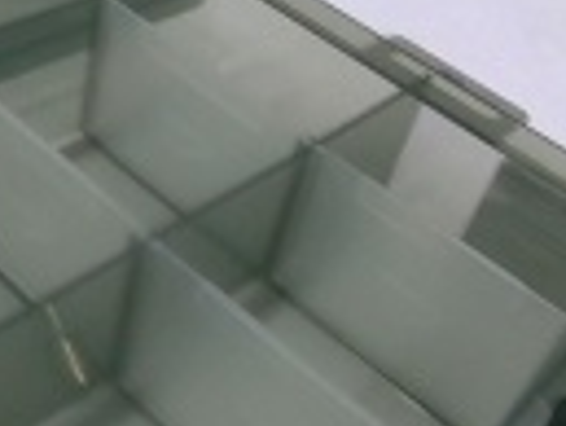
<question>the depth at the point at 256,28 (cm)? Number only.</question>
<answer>25.0</answer>
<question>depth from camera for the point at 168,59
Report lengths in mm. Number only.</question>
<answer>212</answer>
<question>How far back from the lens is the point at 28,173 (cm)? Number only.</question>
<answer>17.8</answer>
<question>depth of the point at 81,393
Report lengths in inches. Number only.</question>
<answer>7.1</answer>
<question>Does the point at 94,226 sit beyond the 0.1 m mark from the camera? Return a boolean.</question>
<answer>True</answer>
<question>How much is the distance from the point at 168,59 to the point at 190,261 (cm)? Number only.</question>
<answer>5.3</answer>
